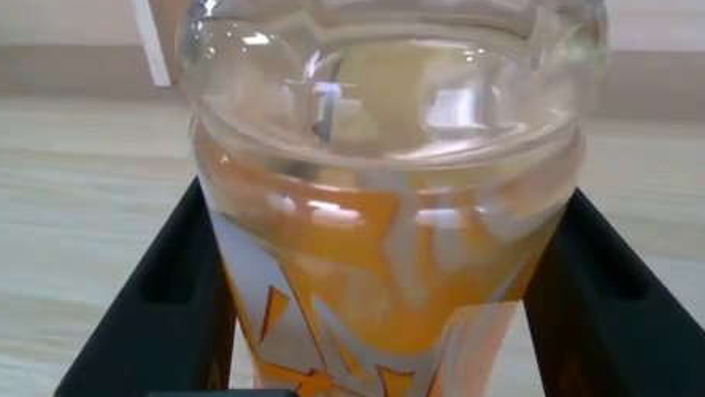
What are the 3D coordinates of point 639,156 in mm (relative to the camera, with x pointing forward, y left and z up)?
(374, -205, 31)

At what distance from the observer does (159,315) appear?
0.257ft

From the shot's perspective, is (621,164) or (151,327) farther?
(621,164)

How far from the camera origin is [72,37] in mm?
634

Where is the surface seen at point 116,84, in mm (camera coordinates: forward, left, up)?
(531, 250, 120)

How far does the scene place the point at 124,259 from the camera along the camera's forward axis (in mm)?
329

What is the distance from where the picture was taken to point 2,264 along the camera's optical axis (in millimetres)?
333

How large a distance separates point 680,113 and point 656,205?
0.403 feet

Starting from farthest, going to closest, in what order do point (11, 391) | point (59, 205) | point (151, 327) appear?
point (59, 205) > point (11, 391) > point (151, 327)

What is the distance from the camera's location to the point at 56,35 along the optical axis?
0.64 metres

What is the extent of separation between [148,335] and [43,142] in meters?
0.46

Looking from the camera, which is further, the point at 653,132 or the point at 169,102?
the point at 169,102

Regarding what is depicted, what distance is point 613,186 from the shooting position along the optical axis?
1.149ft

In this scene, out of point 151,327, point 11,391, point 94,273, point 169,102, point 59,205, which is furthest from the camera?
point 169,102

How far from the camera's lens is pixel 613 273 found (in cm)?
8.9

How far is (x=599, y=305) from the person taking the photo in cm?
8.2

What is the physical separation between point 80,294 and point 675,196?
1.245 ft

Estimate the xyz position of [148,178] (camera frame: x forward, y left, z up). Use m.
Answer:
(0.395, 0.159, 0.016)

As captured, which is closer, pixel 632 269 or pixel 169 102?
pixel 632 269

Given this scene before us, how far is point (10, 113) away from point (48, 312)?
301 mm

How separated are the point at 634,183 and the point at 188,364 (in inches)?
13.93

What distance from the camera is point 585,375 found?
0.267 ft

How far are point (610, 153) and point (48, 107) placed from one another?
51.4 centimetres
